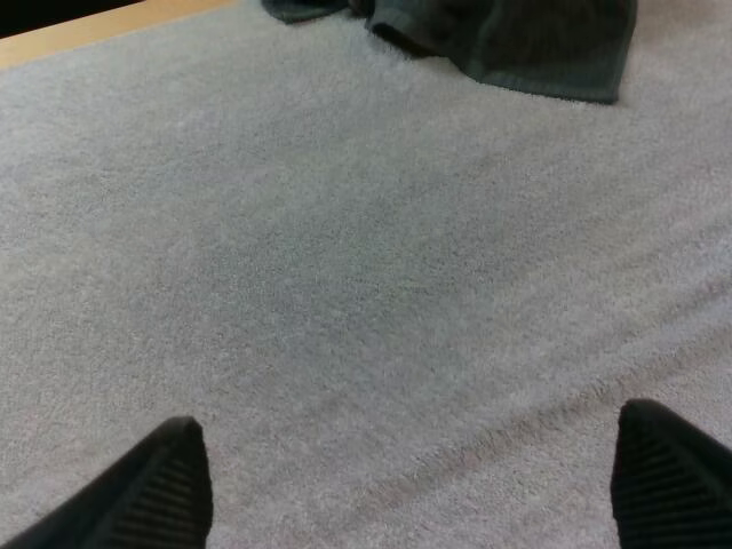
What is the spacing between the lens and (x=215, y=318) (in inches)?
16.10

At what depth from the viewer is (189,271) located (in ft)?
1.425

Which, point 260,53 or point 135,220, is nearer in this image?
point 135,220

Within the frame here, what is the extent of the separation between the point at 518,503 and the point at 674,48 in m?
0.438

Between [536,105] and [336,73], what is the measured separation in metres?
0.166

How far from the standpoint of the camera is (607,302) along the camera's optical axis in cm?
40.9

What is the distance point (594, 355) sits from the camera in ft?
1.261

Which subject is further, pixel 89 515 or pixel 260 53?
pixel 260 53

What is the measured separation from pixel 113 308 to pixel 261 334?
0.092m

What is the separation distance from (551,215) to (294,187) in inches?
6.93

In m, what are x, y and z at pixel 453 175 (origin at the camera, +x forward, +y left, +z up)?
(0.488, -0.051, 0.078)

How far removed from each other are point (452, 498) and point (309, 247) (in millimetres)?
187

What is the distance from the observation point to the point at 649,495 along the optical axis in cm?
9.0

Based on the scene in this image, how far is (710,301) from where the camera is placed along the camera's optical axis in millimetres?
407

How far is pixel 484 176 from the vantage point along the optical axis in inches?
19.20

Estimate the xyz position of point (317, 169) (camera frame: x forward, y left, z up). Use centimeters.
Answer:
(49.7, 4.5, 8.4)

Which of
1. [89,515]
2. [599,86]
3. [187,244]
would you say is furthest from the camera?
[599,86]

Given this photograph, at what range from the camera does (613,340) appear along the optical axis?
39.1 cm

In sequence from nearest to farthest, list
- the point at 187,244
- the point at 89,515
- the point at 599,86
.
1. the point at 89,515
2. the point at 187,244
3. the point at 599,86

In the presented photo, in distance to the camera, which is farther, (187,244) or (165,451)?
(187,244)

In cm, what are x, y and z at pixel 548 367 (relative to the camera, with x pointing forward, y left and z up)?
(38.0, -9.1, -4.4)

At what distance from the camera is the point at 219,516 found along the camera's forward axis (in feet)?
1.080

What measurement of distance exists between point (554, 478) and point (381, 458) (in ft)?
0.276
